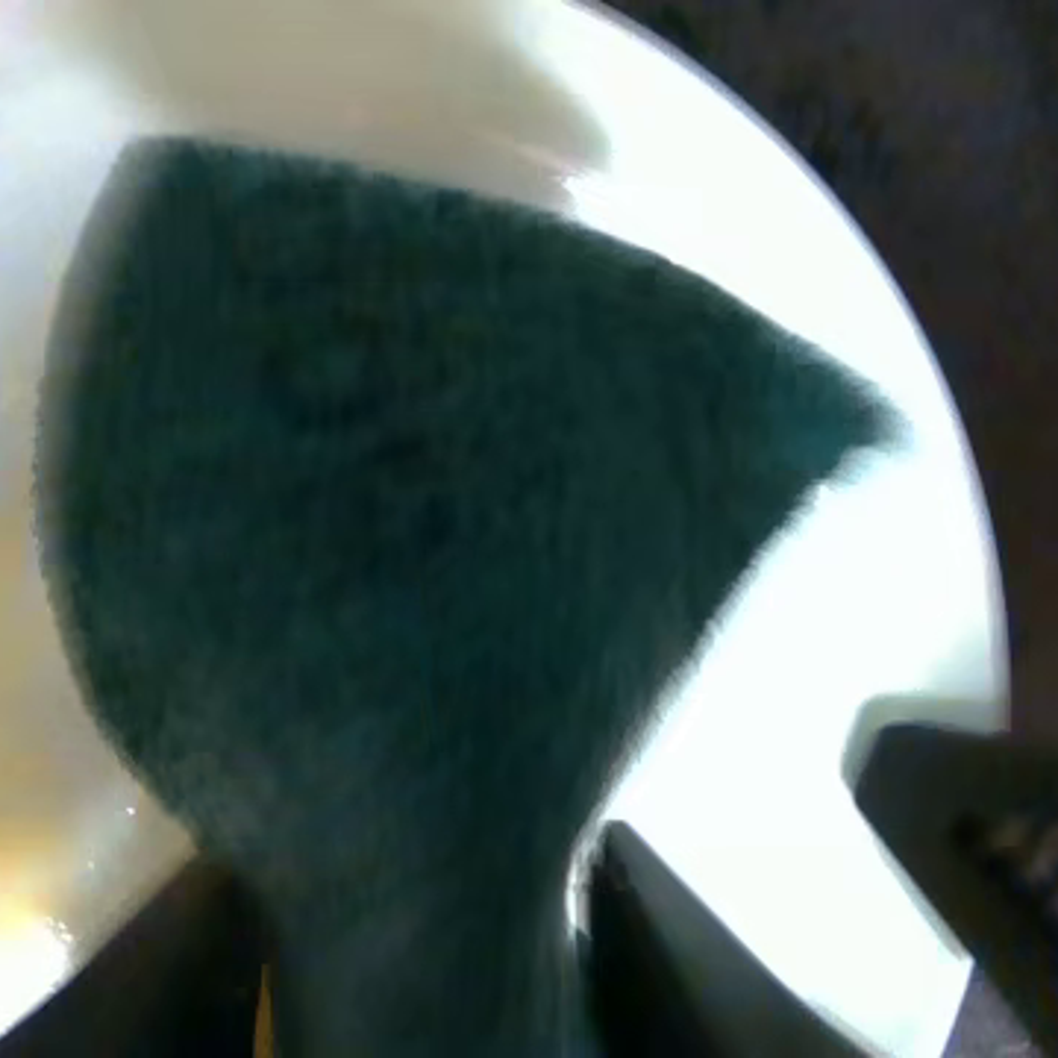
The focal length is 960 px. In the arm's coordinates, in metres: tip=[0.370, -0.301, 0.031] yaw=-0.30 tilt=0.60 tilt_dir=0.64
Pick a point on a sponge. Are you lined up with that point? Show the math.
Sponge: at (430, 659)
Going straight down, the gripper lands at: (418, 869)
Error right in the image ≈ -0.001 m
Error up in the image ≈ 0.022 m
Image right, in the arm's axes = (cos(yaw), sin(yaw)) = (cos(-0.30), sin(-0.30)) = (0.955, -0.296)
Image up, in the arm's axes = (-sin(yaw), cos(yaw)) = (0.296, 0.955)
Move = error right × image right + error up × image up = -0.001 × (0.955, -0.296) + 0.022 × (0.296, 0.955) = (0.006, 0.021) m
Goal = tip + move = (0.370, -0.301) + (0.006, 0.021) = (0.376, -0.280) m
Length of the move = √(0.006² + 0.021²) = 0.022 m
Lined up (within 0.02 m)? 0.022 ≥ 0.02, so no
